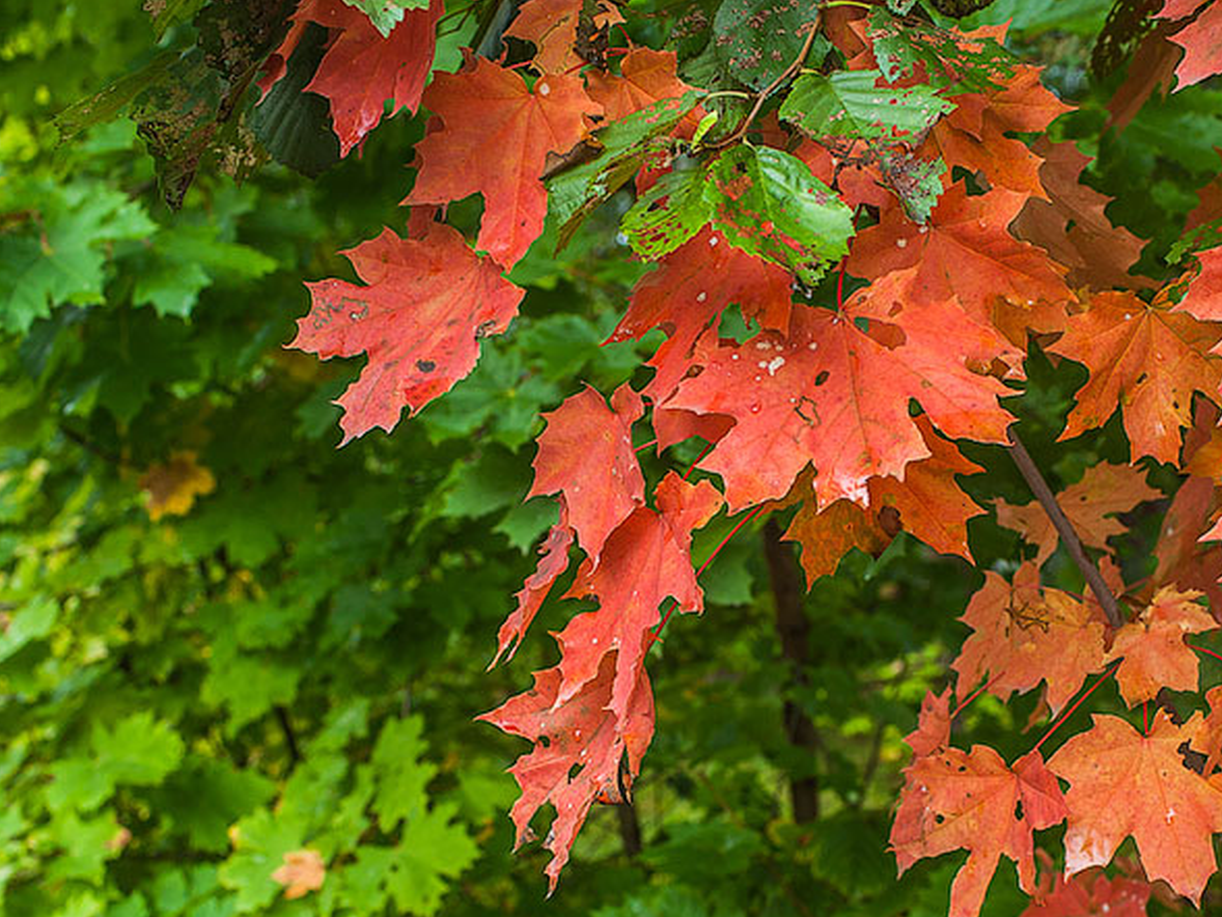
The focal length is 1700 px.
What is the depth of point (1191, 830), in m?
0.66
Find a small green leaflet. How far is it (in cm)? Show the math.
Position in the image: (747, 212)
Edge pixels: (625, 214), (853, 218)
Size in the image = √((853 − 625)² + (218 − 214)²) = 228 px
Actual size ≈ 7.5 cm
Depth = focal length × actual size / size in the image = 1700 × 7.5 / 228 = 55.9 cm
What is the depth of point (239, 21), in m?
0.66
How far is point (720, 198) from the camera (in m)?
0.56
